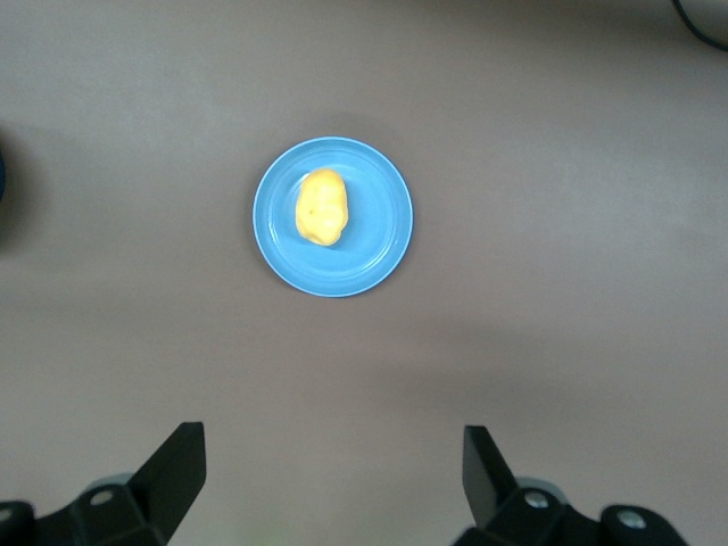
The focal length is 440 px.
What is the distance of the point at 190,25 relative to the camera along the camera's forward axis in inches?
20.62

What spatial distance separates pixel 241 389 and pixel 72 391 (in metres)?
0.223

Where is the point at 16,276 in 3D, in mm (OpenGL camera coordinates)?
(-445, -3, -554)

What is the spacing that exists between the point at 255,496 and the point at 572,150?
2.083 feet

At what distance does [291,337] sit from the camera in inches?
22.95

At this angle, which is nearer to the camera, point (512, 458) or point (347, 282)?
point (347, 282)

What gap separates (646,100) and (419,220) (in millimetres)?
335

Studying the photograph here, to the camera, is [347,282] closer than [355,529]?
Yes

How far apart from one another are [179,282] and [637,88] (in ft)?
2.115

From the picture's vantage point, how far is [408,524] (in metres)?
0.628

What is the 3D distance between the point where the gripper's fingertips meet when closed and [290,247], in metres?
0.417

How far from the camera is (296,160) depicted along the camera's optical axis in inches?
21.45

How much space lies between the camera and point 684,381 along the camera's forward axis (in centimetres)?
61.4

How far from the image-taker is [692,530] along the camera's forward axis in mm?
646

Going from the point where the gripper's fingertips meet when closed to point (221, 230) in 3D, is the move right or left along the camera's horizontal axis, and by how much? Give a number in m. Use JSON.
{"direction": "left", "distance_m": 0.175}

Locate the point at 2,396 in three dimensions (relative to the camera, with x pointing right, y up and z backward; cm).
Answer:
(-47.8, -16.0, -57.3)

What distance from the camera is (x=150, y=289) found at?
56.6 cm

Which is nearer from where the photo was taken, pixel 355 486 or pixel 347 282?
pixel 347 282

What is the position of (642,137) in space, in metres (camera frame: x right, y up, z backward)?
(0.362, 0.181, -0.574)

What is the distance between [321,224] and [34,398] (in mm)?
449

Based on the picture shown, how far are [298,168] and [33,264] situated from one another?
35.8 centimetres

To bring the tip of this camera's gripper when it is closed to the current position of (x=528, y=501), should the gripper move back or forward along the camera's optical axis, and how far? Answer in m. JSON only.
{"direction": "back", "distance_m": 0.060}

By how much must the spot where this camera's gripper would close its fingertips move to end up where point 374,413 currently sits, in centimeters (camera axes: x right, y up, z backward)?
(2.2, -13.0, -43.8)

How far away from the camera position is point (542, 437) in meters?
0.619

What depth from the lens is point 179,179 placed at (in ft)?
1.803
